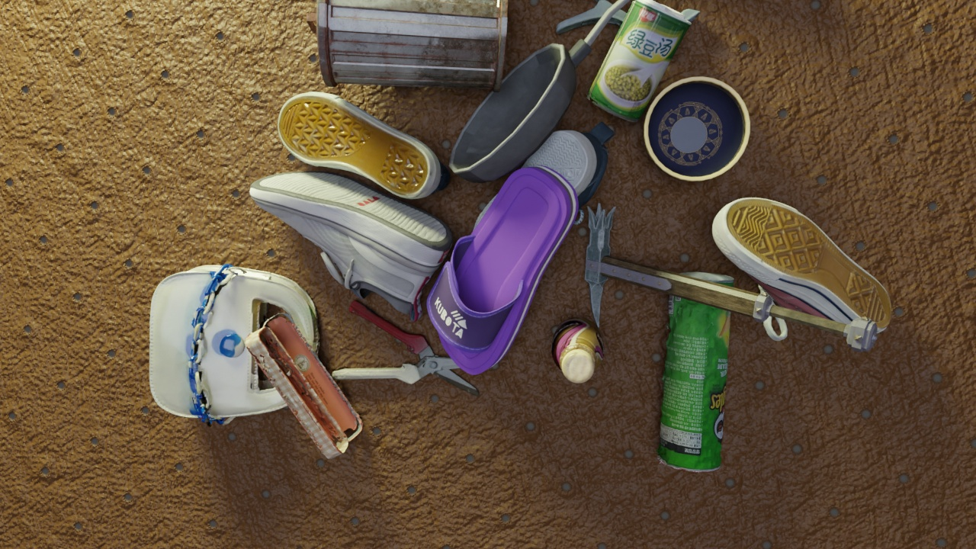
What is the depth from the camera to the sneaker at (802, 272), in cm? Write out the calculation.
Edge pixels: (733, 200), (879, 332)
Actual size parallel to the image plane ≈ 21.9 cm
Size in pixels = √((879 − 733)² + (332 − 200)²) = 197 px
Focal length ≈ 700 px
Depth = focal length × actual size ÷ size in pixels = 700 × 21.9 ÷ 197 = 77.8 cm
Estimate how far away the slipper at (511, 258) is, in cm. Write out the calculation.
Edge pixels: (552, 170), (455, 363)
Actual size parallel to the image plane ≈ 23.7 cm
Size in pixels = √((552 − 455)² + (363 − 170)²) = 216 px
Depth = focal length × actual size ÷ size in pixels = 700 × 23.7 ÷ 216 = 76.8 cm
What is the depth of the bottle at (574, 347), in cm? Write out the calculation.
Edge pixels: (577, 319), (577, 383)
Actual size parallel to the image plane ≈ 7.2 cm
Size in pixels = 383 − 319 = 64 px
Depth = focal length × actual size ÷ size in pixels = 700 × 7.2 ÷ 64 = 78.8 cm
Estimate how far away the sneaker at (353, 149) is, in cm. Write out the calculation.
Edge pixels: (282, 105), (445, 186)
Actual size parallel to the image plane ≈ 21.7 cm
Size in pixels = √((445 − 282)² + (186 − 105)²) = 182 px
Depth = focal length × actual size ÷ size in pixels = 700 × 21.7 ÷ 182 = 83.5 cm
